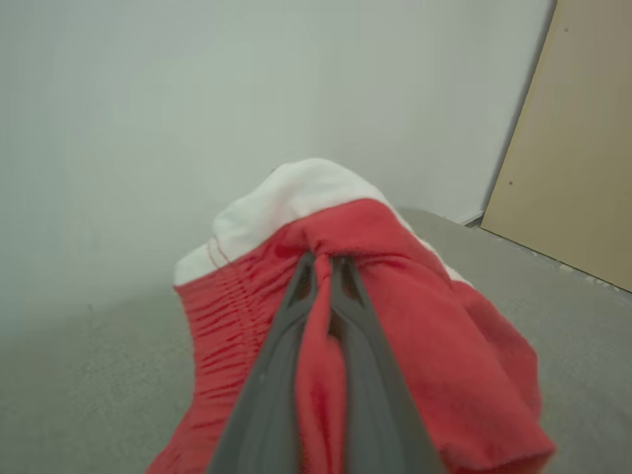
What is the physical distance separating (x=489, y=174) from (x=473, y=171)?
171 millimetres

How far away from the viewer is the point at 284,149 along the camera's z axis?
0.549 metres

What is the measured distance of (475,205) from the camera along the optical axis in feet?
4.044

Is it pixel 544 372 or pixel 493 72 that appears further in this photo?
pixel 493 72

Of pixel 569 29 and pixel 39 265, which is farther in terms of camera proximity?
pixel 569 29

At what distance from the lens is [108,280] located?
432 mm

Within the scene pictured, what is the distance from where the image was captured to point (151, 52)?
37.4cm

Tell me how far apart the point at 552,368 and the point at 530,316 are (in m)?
0.082

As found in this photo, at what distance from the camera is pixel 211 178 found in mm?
481

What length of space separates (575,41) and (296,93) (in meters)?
0.931

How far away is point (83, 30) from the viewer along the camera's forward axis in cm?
32.6

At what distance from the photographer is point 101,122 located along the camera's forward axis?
0.366 meters

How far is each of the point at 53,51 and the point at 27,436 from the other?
34.8 centimetres

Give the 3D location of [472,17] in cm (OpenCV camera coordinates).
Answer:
(37.3, -52.4, 75.4)

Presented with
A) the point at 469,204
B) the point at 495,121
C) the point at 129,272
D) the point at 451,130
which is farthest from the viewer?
the point at 469,204

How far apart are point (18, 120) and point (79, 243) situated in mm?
148

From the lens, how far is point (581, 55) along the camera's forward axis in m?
0.894

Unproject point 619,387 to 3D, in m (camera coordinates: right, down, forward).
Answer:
(0.303, 0.150, 0.291)

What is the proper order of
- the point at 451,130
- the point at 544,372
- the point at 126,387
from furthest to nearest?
the point at 451,130 > the point at 544,372 > the point at 126,387

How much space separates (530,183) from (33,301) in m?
1.358

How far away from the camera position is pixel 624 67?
826mm

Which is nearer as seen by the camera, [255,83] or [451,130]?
[255,83]

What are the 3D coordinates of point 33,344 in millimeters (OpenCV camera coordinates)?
(-234, 89, 252)
